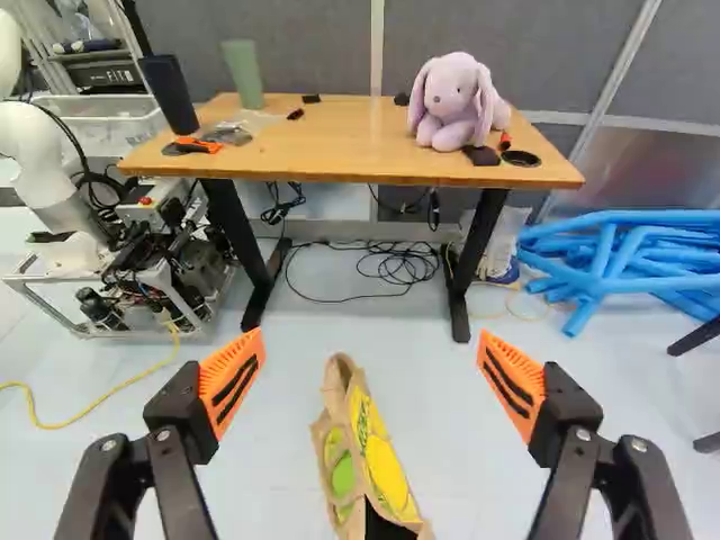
Query: To help someone find the plush rabbit, should I tell them to look left of the green cup in the image? Answer in JSON.
Result: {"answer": "no"}
Query: If the plush rabbit and the green cup were swept rightward together in the camera's view, which of the plush rabbit or the green cup would be at the back, liable to be bumped from behind? Answer in JSON.
Result: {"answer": "the green cup"}
